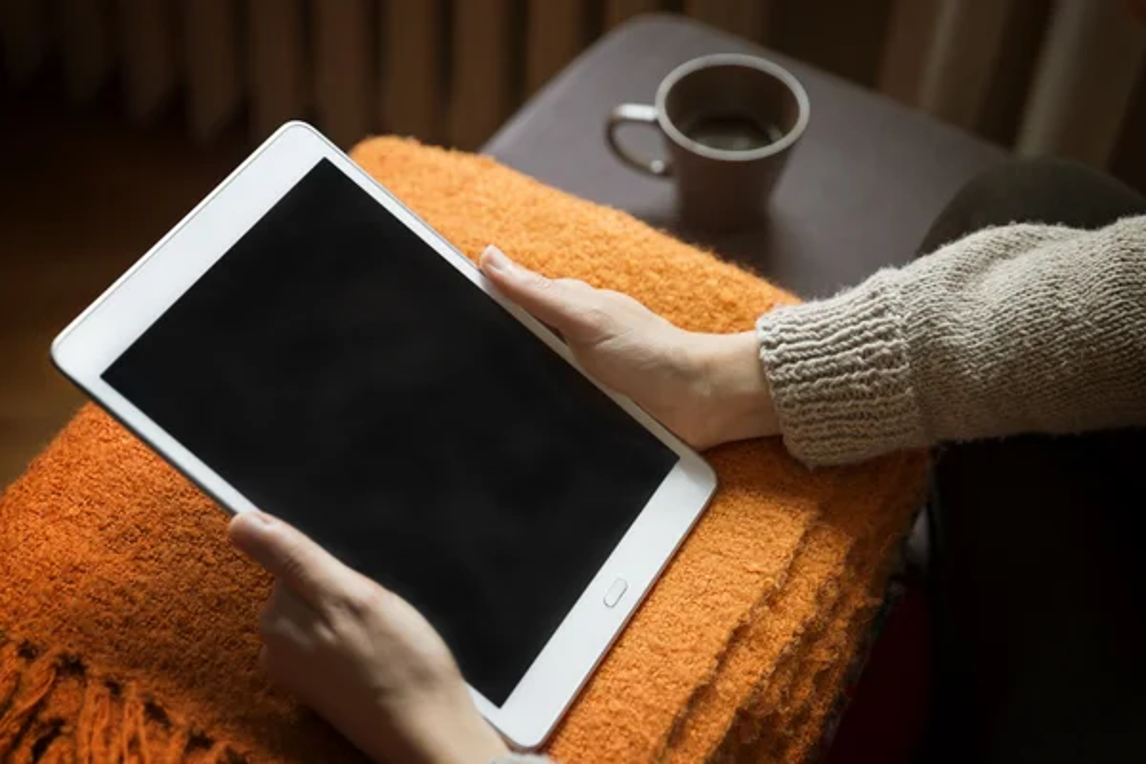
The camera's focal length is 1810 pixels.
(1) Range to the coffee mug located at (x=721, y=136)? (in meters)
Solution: 0.907
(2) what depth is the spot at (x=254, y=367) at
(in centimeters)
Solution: 71.6
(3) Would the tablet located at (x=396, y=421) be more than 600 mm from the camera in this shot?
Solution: Yes.
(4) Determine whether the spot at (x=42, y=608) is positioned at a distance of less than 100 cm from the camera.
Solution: Yes.
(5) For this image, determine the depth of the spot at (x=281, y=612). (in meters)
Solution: 0.710
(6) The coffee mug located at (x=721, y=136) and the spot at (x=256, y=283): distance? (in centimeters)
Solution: 28.2
